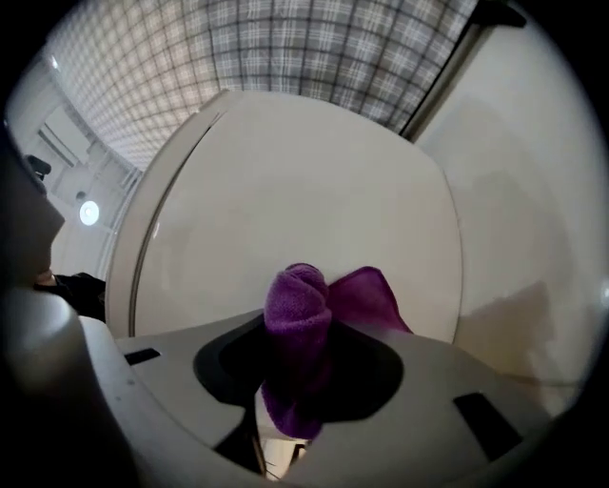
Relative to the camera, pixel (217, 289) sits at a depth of 13.9cm.
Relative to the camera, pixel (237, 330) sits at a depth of 6.4cm.
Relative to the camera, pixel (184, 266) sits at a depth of 14.0cm.
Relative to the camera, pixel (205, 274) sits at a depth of 14.0cm.
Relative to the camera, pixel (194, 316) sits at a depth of 12.8cm.
